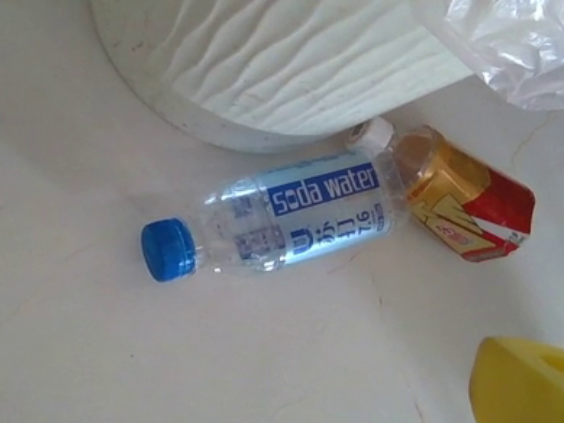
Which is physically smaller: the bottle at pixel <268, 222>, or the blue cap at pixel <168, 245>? the blue cap
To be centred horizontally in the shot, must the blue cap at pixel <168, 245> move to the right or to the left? right
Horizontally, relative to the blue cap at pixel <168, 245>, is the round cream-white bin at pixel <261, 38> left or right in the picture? right
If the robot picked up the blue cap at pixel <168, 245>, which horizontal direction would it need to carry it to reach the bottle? right
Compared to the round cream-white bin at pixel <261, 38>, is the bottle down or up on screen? down
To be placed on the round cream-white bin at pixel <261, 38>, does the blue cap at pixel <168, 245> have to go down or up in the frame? up
